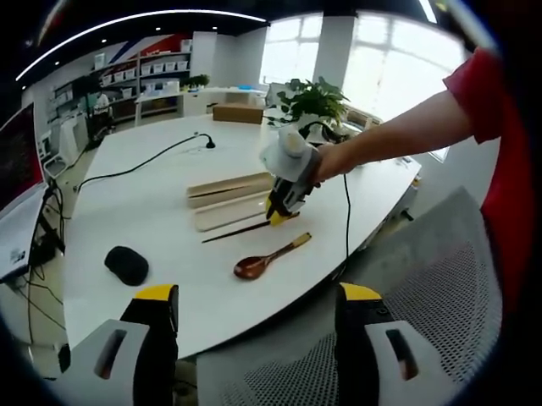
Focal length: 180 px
Figure out whether the spot at column 253, row 68 or the spot at column 303, row 214 is nearer the camera.
spot at column 303, row 214
Could you work out the distance between the spot at column 273, row 68 and the spot at column 402, row 102? (Unit: feet)
10.6
depth of the spot at column 362, row 66
(Unit: feet)
6.0
How much distance separates the camera from the spot at column 263, row 279? (Unit: feet)
0.9
